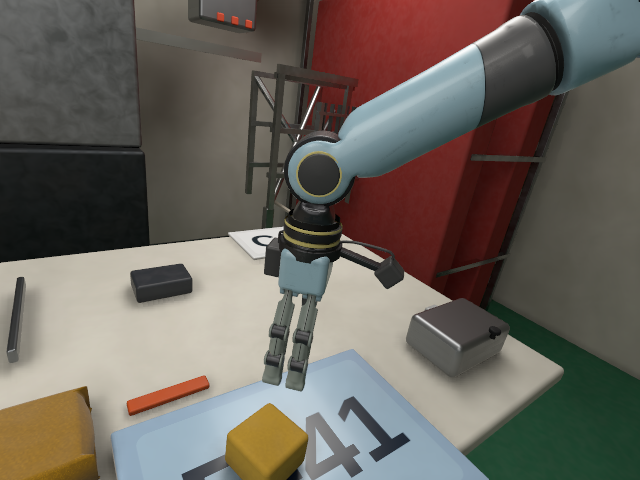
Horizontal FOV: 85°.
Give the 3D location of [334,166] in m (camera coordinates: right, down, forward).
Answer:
(0.013, -0.067, 0.319)

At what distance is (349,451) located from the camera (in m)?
0.579

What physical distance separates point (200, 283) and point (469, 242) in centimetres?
179.7

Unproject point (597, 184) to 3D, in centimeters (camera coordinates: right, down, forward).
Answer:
(168.9, -33.8, 214.1)

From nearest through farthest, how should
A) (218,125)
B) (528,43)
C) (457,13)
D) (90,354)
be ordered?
(528,43) < (90,354) < (457,13) < (218,125)

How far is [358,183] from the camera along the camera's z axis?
232.4 centimetres

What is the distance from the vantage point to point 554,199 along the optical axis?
2.339 meters

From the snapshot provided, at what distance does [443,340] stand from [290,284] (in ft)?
1.815

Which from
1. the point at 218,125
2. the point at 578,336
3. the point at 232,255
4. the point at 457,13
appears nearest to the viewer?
the point at 232,255

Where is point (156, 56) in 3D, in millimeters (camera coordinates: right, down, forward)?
(-1077, -1208, 2316)

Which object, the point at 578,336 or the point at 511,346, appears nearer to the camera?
the point at 511,346

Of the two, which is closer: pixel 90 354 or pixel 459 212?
pixel 90 354

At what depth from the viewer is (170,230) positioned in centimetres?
281.5

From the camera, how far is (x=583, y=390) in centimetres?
193.2

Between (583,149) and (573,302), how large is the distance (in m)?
0.983

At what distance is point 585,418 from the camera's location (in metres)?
1.743

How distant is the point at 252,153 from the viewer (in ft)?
6.601

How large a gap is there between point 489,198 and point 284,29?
198.2cm

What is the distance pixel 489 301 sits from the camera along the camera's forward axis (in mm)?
2518

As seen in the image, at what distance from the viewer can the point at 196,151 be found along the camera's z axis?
2.694m

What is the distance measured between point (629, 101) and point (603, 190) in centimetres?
50.2

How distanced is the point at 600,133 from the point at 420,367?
2141 mm
